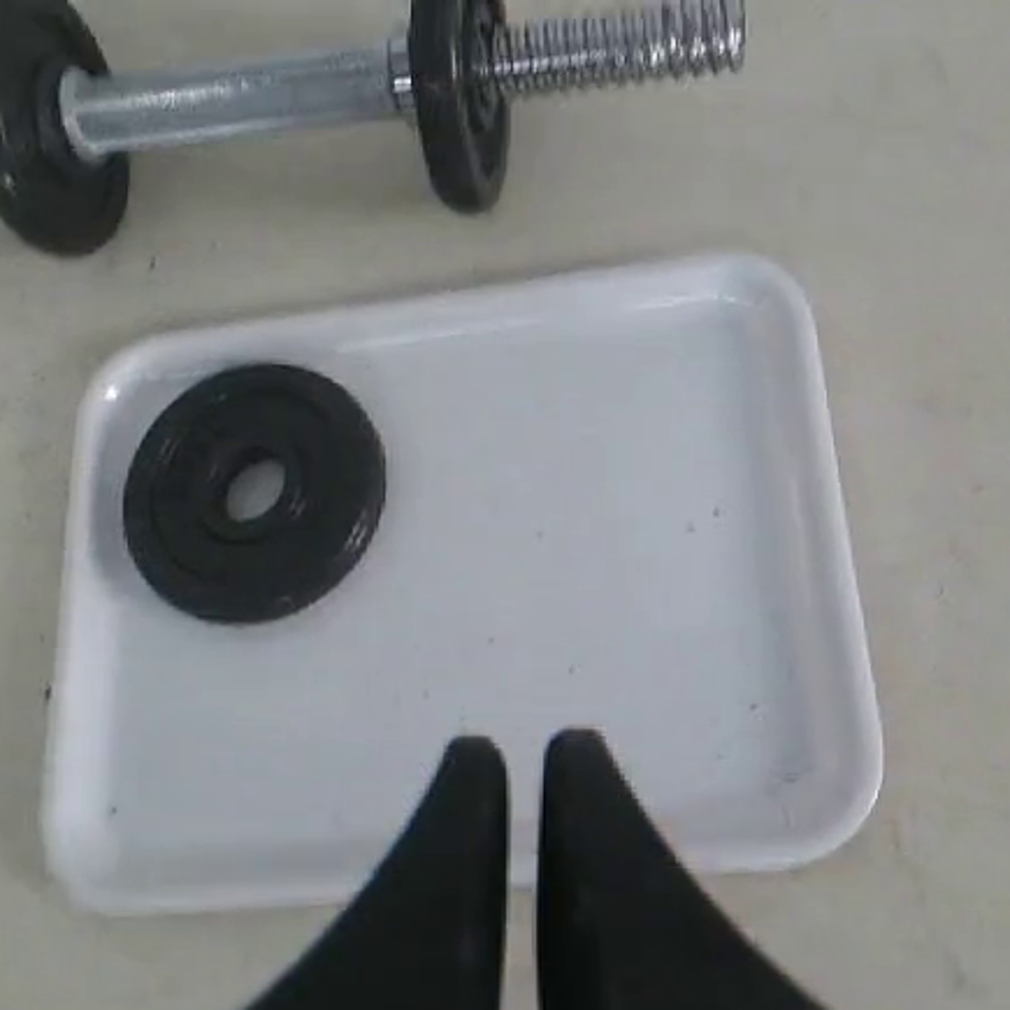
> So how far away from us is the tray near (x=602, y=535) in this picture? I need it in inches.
It's 15.0 inches away.
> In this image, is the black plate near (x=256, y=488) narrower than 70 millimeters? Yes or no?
no
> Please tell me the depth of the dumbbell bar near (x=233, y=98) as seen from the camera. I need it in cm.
Somewhere near 40.8 centimeters.
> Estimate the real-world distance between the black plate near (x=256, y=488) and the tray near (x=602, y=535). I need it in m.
~0.125 meters
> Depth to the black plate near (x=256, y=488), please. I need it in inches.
Maybe 16.0 inches.
